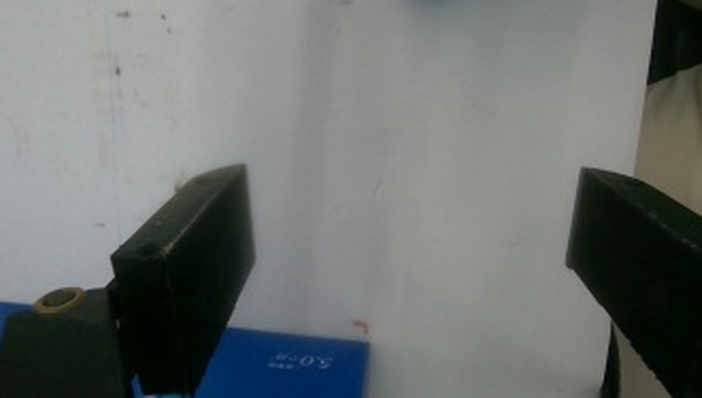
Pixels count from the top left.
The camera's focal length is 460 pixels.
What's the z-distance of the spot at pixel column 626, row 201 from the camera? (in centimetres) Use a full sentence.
From the viewpoint of this photo, the spot at pixel column 626, row 201 is 8 cm away.
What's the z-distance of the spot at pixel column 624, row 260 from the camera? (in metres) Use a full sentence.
In this image, the depth of the spot at pixel column 624, row 260 is roughly 0.08 m.
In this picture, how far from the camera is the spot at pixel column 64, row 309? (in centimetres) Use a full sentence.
Seen from the camera, the spot at pixel column 64, row 309 lies at a depth of 7 cm.
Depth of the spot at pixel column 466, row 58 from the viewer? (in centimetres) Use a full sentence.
The range from the camera to the spot at pixel column 466, row 58 is 24 cm.
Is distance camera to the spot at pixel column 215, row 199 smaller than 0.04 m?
no
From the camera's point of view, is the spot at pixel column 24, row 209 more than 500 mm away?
no
